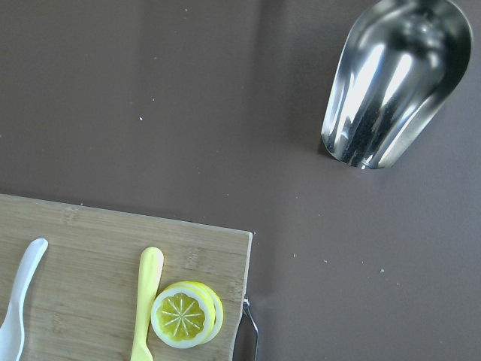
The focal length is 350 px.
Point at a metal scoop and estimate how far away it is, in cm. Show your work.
Location: (406, 53)
Opposite edges: (338, 65), (447, 96)
Span in the image = √((447 − 338)² + (96 − 65)²) = 113 px
Real span ≈ 9.2 cm
Distance from the camera = focal length × real span / span in the image = 350 × 9.2 / 113 = 28.5 cm
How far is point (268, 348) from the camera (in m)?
0.337
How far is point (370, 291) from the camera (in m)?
0.323
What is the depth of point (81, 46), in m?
0.370
